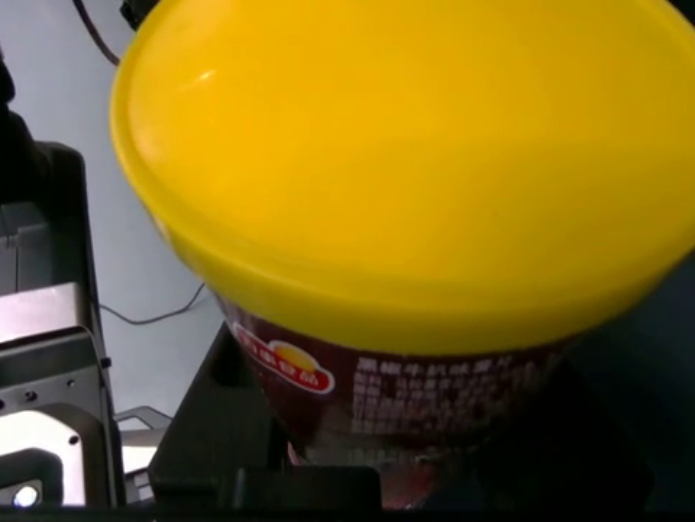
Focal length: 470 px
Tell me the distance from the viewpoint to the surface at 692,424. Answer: 28.6 centimetres
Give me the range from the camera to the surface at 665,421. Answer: 28.9 centimetres
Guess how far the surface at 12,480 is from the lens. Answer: 37.2 centimetres
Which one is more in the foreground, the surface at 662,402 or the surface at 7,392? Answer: The surface at 662,402
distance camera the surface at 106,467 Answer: 38.6 centimetres
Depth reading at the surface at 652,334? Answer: 31.5 centimetres
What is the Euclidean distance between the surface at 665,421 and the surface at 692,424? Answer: 1.5 centimetres
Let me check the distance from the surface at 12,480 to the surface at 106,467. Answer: 7.2 centimetres
